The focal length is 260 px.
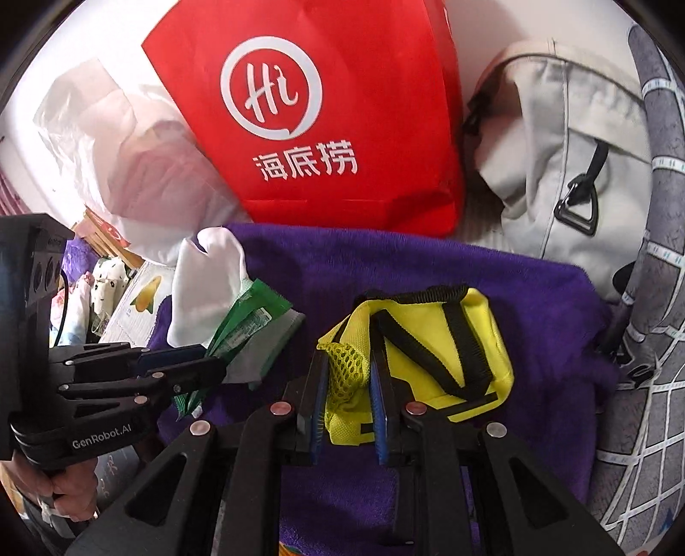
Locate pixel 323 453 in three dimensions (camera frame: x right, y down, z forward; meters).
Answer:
(-0.015, 0.104, 0.144)

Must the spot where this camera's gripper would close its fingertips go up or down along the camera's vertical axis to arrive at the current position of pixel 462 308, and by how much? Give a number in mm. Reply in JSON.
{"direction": "up", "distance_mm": 26}

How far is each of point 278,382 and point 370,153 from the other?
0.571ft

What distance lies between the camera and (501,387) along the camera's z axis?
0.120m

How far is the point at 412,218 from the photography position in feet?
0.643

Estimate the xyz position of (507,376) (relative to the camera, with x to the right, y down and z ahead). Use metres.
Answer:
(0.086, 0.046, 0.118)

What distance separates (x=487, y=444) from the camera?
5.8 cm

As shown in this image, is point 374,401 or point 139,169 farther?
point 139,169

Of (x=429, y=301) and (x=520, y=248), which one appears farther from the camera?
(x=520, y=248)

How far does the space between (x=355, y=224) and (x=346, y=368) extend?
0.472ft

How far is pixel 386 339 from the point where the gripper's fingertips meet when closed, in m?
0.023

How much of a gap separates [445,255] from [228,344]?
0.162 metres

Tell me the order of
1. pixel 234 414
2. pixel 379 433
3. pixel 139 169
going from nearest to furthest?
pixel 379 433 < pixel 234 414 < pixel 139 169

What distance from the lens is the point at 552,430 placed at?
0.101m

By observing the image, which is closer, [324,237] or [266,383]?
[266,383]

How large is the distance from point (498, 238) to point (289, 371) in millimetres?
209

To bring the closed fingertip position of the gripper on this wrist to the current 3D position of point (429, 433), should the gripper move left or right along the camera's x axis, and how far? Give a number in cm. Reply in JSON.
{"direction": "right", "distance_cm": 2.2}

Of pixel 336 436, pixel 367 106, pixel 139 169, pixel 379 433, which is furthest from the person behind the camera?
pixel 139 169

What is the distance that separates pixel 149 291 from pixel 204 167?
0.202 metres

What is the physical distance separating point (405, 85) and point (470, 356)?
0.517ft

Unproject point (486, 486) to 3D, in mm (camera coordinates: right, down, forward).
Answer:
(37, 52, 48)

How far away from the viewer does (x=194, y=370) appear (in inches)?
5.36

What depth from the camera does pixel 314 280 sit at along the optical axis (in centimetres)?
22.4

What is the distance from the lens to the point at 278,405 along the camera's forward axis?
0.079 meters

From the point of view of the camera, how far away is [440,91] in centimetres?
11.0

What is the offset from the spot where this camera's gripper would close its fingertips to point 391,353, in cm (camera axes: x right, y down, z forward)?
(2.2, -0.3, 0.5)

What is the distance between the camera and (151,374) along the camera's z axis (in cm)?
11.4
